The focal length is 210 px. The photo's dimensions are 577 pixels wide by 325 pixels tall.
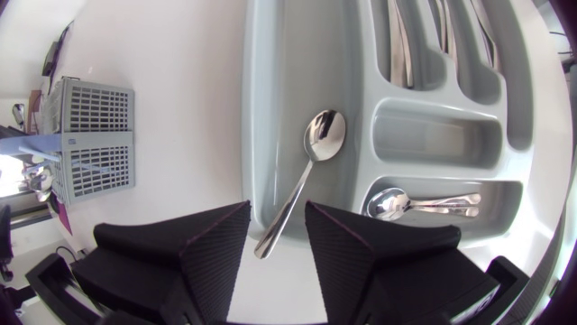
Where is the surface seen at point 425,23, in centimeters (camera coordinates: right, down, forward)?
(12.5, -11.0, 11.7)

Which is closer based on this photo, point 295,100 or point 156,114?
point 295,100

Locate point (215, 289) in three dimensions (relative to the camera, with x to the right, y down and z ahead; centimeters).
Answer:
(-2.9, 6.2, 7.5)

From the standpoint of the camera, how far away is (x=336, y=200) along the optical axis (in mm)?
170

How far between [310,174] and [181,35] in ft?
0.738

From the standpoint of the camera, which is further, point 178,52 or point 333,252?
point 178,52

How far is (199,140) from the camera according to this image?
206mm

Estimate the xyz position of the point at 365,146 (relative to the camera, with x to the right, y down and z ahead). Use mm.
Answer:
(55, -4, 124)

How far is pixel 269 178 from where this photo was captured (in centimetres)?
17.5

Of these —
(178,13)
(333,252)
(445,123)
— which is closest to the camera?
(333,252)

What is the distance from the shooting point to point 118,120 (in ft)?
0.675

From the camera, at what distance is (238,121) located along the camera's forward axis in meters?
0.193

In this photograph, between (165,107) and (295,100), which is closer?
(295,100)

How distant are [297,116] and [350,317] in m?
0.153

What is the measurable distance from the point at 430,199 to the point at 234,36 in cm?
25.0

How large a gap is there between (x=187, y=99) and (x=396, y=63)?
213 millimetres

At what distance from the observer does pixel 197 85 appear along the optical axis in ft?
0.663

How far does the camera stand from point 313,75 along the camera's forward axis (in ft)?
0.558

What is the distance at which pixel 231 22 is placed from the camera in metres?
0.187

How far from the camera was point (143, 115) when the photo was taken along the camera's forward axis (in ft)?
0.748

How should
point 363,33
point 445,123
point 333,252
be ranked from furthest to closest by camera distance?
point 445,123 > point 363,33 > point 333,252

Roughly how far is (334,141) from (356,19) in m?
0.099

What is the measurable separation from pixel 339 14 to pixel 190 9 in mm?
186
